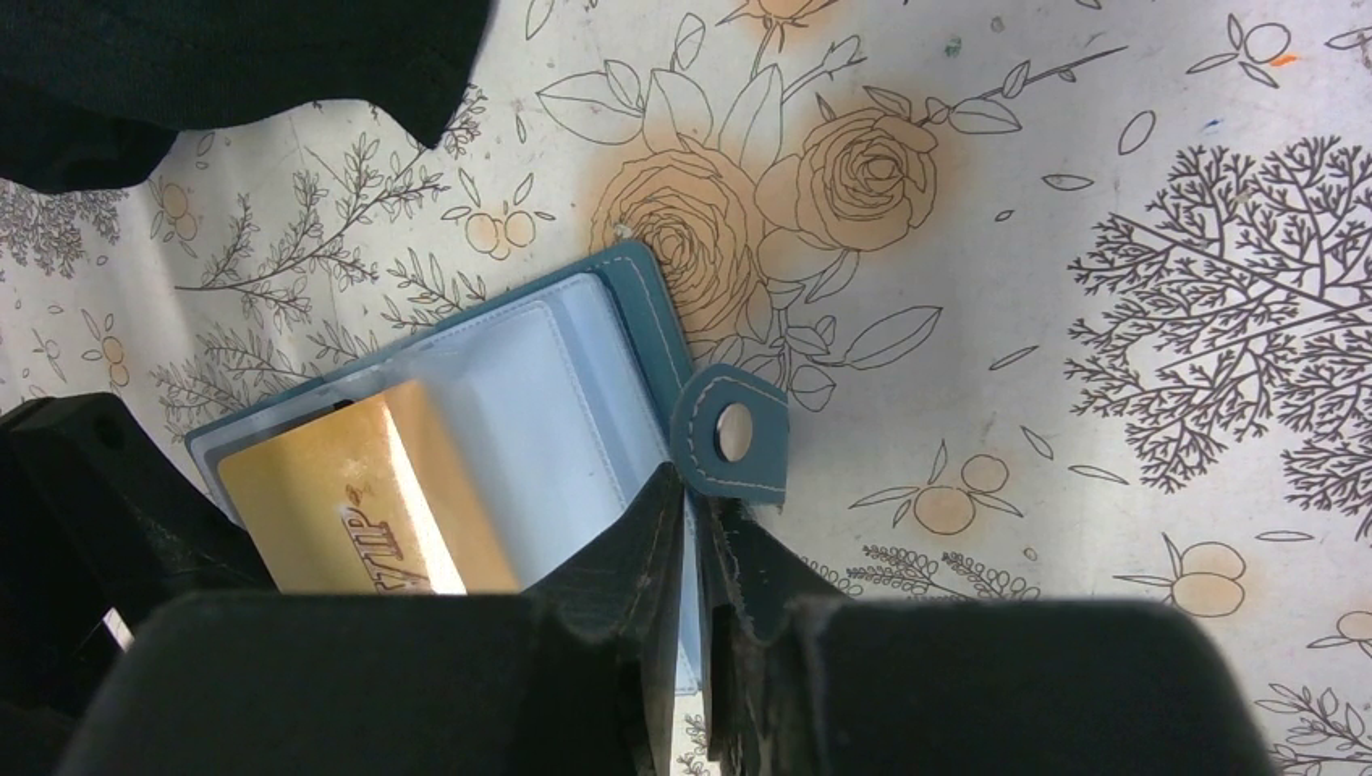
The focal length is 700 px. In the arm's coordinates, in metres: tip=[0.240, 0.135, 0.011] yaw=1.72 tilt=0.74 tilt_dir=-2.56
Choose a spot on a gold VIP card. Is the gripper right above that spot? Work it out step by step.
Gold VIP card: at (350, 492)
Going straight down, the gripper lands at: (703, 469)
Error right in the picture ≈ -0.081 m
Error up in the picture ≈ -0.007 m
Picture right, in the arm's axes = (cos(yaw), sin(yaw)) = (cos(1.72), sin(1.72)) = (-0.149, 0.989)
Picture up, in the arm's axes = (-sin(yaw), cos(yaw)) = (-0.989, -0.149)
Move = error right · picture right + error up · picture up = -0.081 · (-0.149, 0.989) + (-0.007) · (-0.989, -0.149) = (0.019, -0.079) m
New position = tip + move = (0.240, 0.135) + (0.019, -0.079) = (0.259, 0.056) m
Distance to move = √(0.019² + (-0.079)²) = 0.081 m
Lined up (within 0.02 m)? 0.081 ≥ 0.02, so no
